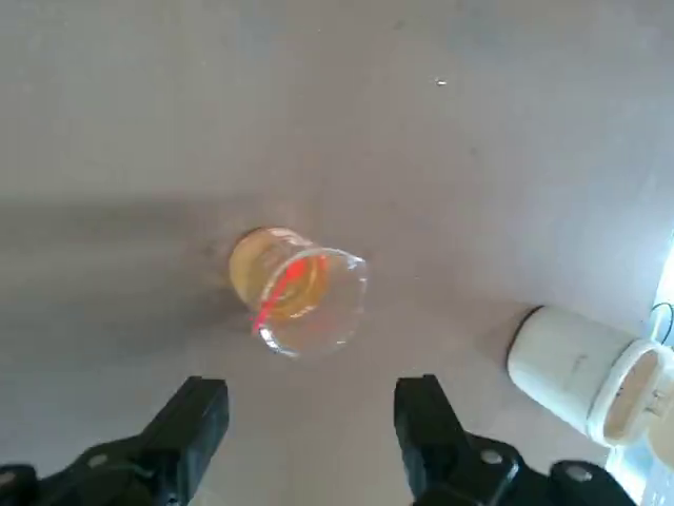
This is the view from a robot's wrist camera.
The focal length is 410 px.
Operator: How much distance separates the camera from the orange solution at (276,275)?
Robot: about 0.249 meters
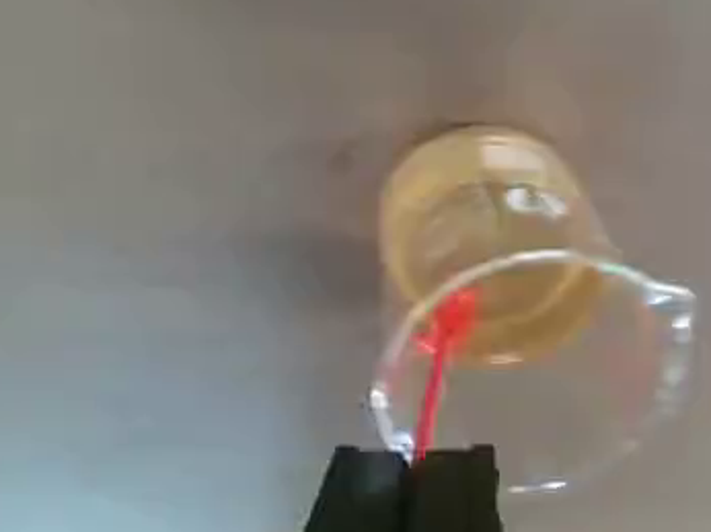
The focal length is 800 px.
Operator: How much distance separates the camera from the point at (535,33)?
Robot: about 0.244 meters
